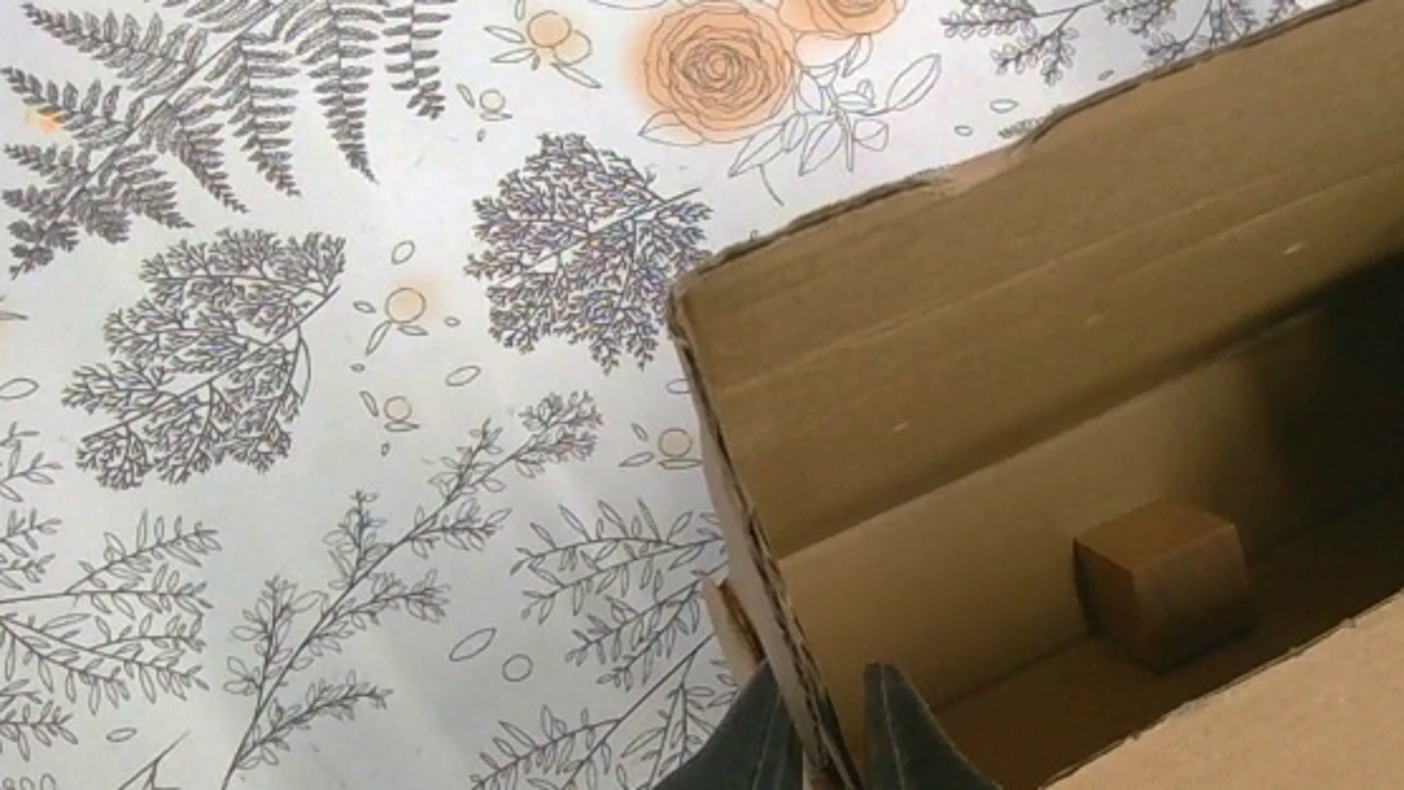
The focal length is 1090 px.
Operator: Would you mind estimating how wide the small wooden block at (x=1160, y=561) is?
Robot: approx. 35 millimetres
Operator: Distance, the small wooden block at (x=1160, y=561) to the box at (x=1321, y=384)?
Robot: approx. 61 millimetres
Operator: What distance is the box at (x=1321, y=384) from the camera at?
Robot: approx. 240 millimetres
